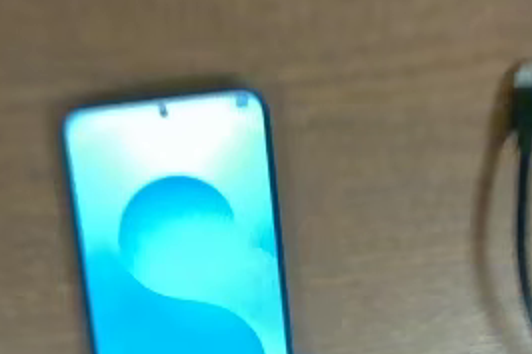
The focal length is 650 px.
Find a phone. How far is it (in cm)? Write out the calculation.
Location: (171, 185)
Endpoints: (89, 312), (284, 290)
Size in pixels = √((284 − 89)² + (312 − 290)²) = 196 px
Actual size ≈ 7.4 cm
Depth = focal length × actual size ÷ size in pixels = 650 × 7.4 ÷ 196 = 24.5 cm
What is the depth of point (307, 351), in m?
0.260
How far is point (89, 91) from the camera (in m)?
0.242
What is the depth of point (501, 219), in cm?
25.7
